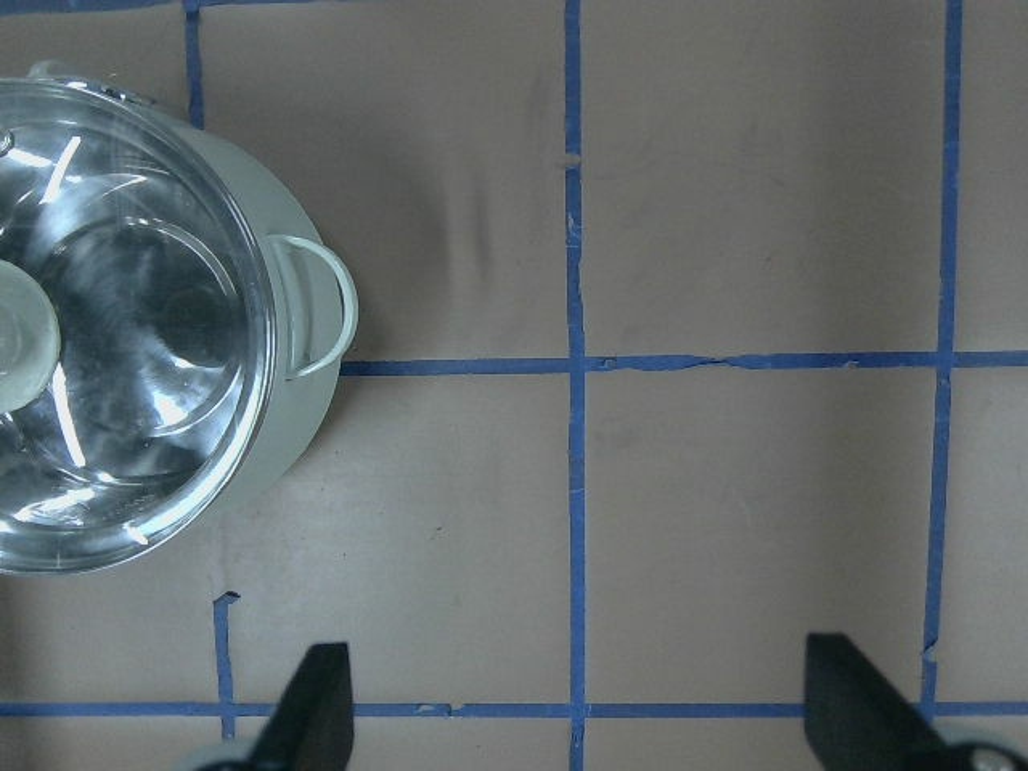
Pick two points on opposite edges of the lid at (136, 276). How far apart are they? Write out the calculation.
Real size ~ 21.6 cm
Endpoints: (136, 106), (136, 553)
Size in the image = 553 - 106 = 447 px
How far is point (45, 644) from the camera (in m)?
0.520
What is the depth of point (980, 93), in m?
0.457
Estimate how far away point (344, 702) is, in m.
0.141
